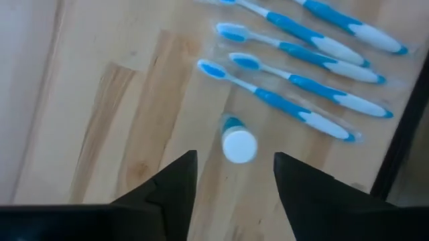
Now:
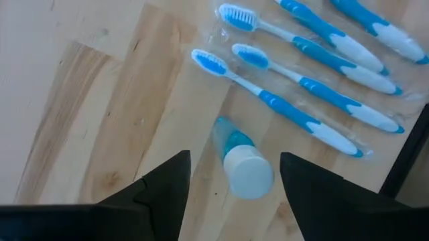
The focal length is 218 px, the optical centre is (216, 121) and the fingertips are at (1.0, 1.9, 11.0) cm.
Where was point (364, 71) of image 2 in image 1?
[345, 65]
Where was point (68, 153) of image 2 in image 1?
[108, 147]
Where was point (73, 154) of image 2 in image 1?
[112, 148]
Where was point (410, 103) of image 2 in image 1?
[394, 89]
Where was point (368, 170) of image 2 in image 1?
[363, 152]
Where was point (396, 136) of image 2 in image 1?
[386, 120]
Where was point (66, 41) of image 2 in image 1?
[104, 62]
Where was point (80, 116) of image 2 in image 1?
[116, 118]
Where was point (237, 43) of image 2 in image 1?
[233, 52]
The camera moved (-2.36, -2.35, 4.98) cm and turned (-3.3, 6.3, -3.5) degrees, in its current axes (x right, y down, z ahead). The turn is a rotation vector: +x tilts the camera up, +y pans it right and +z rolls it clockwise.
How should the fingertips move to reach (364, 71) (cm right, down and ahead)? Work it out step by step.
In image 1: (345, 65)
Lens distortion: small
Corrected for the turn = (345, 65) rotated by (3.3, -6.3, 3.5) degrees = (319, 62)
Parallax in x = 319 − 364 = -45 px
Pixels from centre = 319 − 216 = 103 px
Depth = (focal length × move right − pixels from centre × move ahead) / parallax = (218 × (-2.36) − 103 × 4.98) / (-45) = (-514.48 − 512.94) / (-45) = -1027.42 / (-45) = 22.8 cm
Right of the camera ≈ 15.7 cm
Down from the camera ≈ -5.4 cm
From the fingertips = (right, down, depth) − fingertips = (15.7, -5.4, 22.8) − (1.0, 1.9, 11.0) = (14.7, -7.3, 11.8) cm
Between the fingers? no
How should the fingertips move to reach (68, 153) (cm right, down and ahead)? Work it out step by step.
In image 1: (108, 147)
Lens distortion: small
Corrected for the turn = (108, 147) rotated by (3.3, -6.3, 3.5) degrees = (76, 128)
Parallax in y = 128 − 153 = -25 px
Pixels from centre = 128 − 121 = 7 px
Depth = (focal length × move down − pixels from centre × move ahead) / parallax = (218 × (-2.35) − 7 × 4.98) / (-25) = (-512.3 − 34.86) / (-25) = -547.16 / (-25) = 21.9 cm
Right of the camera ≈ -15.1 cm
Down from the camera ≈ 3.3 cm
From the fingertips = (right, down, depth) − fingertips = (-15.1, 3.3, 21.9) − (1.0, 1.9, 11.0) = (-16.1, 1.4, 10.9) cm
Between the fingers? no
